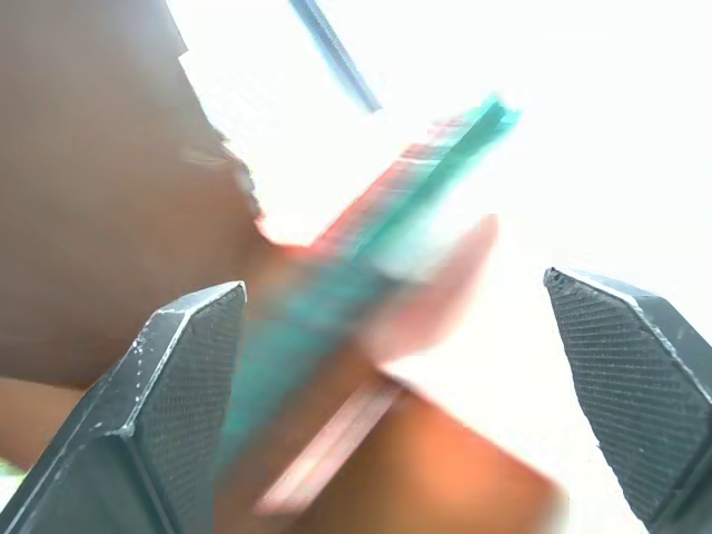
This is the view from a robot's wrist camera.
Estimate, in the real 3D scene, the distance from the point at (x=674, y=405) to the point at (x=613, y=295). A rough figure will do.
Approx. 2 cm.
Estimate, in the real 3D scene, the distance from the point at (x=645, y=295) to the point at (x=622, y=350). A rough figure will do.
Approx. 1 cm.
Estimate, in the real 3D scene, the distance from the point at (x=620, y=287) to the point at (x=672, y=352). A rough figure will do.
Approx. 2 cm.
